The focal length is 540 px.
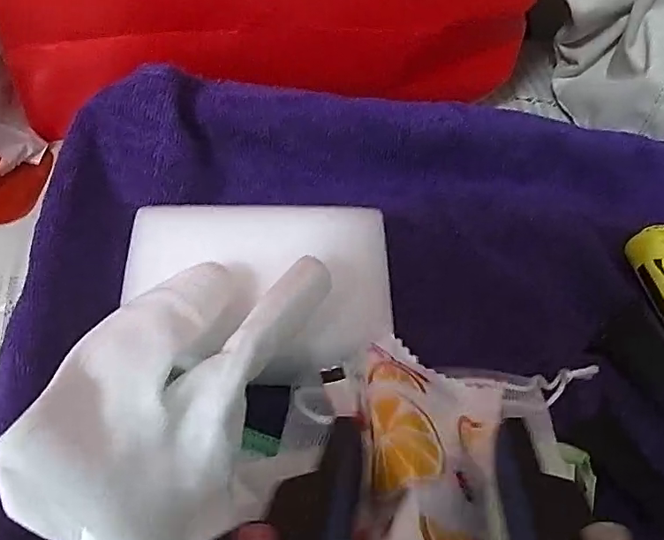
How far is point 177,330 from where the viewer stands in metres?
0.12

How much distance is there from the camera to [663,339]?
18.3cm

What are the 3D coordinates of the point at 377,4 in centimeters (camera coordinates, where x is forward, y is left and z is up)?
(18.9, -1.4, 10.1)

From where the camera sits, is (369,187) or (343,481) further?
(369,187)

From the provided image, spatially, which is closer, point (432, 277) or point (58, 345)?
point (58, 345)

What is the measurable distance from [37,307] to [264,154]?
0.10 metres

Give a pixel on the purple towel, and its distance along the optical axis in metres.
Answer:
(437, 186), 0.215 metres

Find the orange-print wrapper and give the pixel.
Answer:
(406, 451)

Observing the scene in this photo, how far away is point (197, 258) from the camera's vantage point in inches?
6.19

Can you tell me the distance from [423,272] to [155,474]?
0.424 feet

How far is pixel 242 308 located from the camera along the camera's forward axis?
13.8 cm

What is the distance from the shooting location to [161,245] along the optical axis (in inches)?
6.26

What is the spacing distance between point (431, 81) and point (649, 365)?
15.1 centimetres

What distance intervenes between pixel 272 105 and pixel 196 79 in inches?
1.20

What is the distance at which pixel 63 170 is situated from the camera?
16.9cm

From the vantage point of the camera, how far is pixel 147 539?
94 mm

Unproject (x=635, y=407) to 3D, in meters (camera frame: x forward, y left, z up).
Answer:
(0.176, -0.112, -0.052)

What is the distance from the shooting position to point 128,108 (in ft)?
0.58

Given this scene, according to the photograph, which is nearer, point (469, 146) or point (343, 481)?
point (343, 481)
